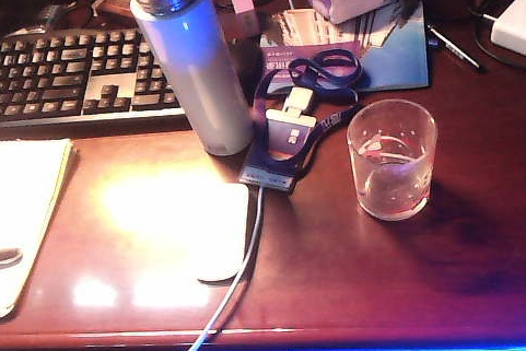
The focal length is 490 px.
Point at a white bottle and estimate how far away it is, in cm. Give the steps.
Pixel: (193, 66)
Opposite edges: (160, 66), (228, 46)
Size in the image = √((228 - 160)² + (66 - 46)²) = 71 px
Real size ≈ 6.5 cm
Distance = focal length · real size / size in the image = 490 · 6.5 / 71 = 44.9 cm
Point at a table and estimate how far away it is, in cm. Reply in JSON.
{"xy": [497, 258], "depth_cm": 46.2}
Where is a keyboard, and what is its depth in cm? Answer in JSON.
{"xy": [65, 74], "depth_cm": 62.0}
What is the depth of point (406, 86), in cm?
58.3
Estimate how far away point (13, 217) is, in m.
0.539
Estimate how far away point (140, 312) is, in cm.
47.5
